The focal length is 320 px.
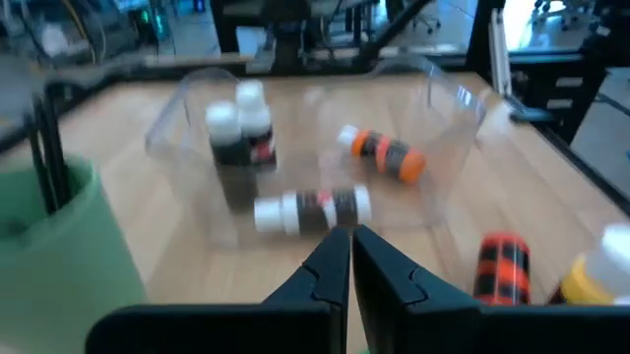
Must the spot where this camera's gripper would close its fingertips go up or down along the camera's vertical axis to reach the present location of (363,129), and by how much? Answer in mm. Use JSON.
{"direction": "up", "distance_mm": 89}

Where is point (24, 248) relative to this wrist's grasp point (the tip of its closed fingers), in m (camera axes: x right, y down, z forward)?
(-0.125, 0.008, 0.014)

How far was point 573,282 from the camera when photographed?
0.500 ft

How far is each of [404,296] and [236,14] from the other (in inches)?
42.65

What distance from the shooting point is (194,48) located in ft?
11.793

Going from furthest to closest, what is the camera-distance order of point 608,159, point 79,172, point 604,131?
point 604,131
point 608,159
point 79,172

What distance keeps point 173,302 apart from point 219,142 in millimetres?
127

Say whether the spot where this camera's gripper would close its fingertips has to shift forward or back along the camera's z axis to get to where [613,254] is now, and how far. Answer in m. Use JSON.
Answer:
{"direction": "forward", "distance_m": 0.025}

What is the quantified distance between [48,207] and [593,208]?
41.5 cm

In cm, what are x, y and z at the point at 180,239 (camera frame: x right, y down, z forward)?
(-12.1, 5.2, 28.2)

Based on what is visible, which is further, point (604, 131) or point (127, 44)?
point (127, 44)

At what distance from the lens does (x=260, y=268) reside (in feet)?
0.823

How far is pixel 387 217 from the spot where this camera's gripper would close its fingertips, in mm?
175

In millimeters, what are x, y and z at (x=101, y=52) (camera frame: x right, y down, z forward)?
(-2711, -1609, 3965)

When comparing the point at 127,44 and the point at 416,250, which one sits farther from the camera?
the point at 127,44

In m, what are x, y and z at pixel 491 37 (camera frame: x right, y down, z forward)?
(0.291, -0.239, 0.529)

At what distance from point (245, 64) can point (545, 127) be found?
528mm

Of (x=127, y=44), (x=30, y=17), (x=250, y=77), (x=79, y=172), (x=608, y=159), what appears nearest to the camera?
(x=79, y=172)

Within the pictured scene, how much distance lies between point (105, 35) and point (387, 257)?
16.600 ft

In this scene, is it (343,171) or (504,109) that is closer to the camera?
(343,171)

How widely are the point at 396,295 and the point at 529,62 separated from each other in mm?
671

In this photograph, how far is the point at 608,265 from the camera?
0.452ft

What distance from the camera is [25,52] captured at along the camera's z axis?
379.4cm

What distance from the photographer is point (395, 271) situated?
7.1 cm

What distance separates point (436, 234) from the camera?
0.272 metres

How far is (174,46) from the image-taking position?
376.6 cm

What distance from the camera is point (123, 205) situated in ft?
1.064
